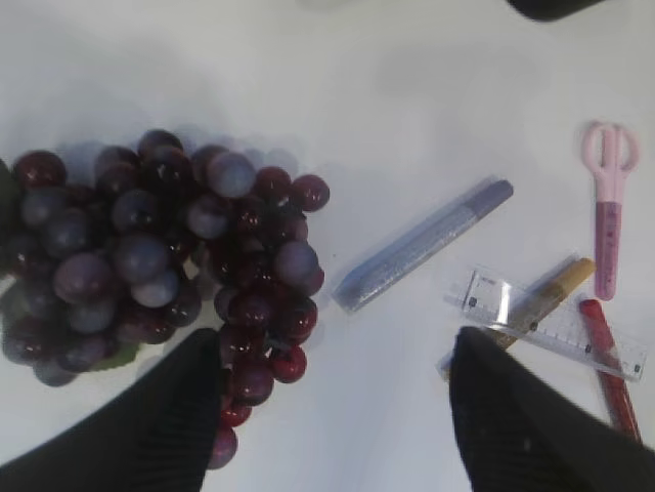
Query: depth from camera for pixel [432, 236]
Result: It's 11.4 inches away.
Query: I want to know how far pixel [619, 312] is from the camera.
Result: 14.3 inches, roughly.
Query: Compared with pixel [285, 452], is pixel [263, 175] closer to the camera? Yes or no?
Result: Yes
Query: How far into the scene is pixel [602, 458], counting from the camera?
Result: 2.7 inches, roughly.
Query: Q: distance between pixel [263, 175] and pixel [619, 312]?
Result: 11.3 inches or so.
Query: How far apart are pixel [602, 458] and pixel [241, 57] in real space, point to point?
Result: Roughly 9.1 inches in a straight line.
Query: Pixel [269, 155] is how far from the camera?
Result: 10.2 inches.
